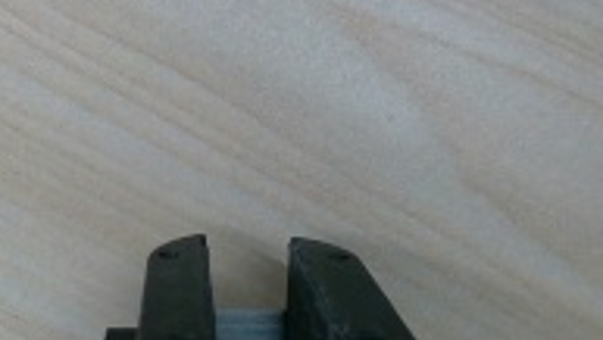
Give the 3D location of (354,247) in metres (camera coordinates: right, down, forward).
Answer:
(0.009, 0.013, 0.118)

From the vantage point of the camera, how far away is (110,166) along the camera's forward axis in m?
0.113

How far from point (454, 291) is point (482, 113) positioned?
0.031 metres

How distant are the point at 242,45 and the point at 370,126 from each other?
0.026 m

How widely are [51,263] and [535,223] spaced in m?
0.083

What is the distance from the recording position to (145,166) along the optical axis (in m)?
0.114

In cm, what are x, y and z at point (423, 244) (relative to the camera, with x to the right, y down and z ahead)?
(2.0, 1.3, 12.0)

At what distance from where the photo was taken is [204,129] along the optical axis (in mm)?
116

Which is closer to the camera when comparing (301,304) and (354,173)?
(301,304)

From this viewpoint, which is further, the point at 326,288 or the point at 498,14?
the point at 498,14

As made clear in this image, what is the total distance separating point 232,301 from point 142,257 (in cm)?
2.3

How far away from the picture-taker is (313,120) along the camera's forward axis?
0.119m

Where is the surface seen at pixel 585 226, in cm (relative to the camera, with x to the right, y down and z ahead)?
(4.8, 1.0, 12.5)

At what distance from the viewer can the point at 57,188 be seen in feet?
0.364

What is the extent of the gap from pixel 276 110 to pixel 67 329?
5.1 centimetres

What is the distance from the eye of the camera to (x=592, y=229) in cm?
12.5

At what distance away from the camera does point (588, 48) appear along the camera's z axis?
0.128m

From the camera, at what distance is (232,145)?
4.59 inches

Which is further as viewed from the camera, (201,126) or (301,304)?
(201,126)

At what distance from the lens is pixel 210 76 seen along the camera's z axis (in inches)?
4.63

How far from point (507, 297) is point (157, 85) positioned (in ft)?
0.228
